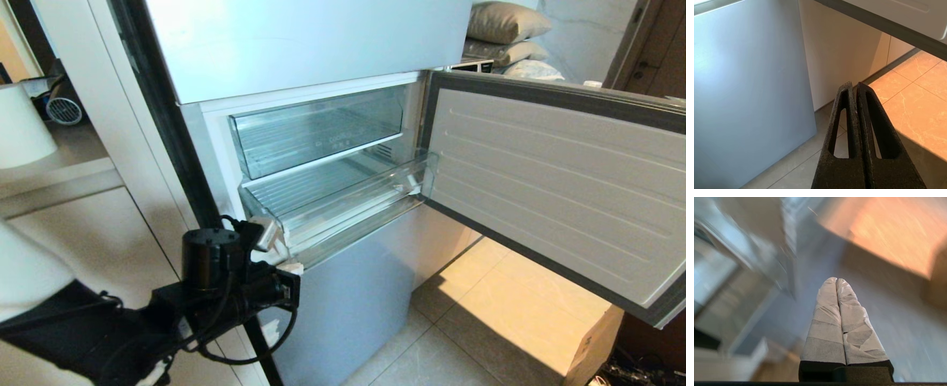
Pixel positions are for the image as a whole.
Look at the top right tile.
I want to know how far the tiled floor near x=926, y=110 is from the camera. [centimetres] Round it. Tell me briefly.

Looks like 128 cm.

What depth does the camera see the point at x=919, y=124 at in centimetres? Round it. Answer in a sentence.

I'd estimate 122 cm.

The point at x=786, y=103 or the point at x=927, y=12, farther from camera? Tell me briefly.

the point at x=786, y=103

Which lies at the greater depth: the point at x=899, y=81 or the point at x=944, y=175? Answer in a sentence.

The point at x=899, y=81 is farther.

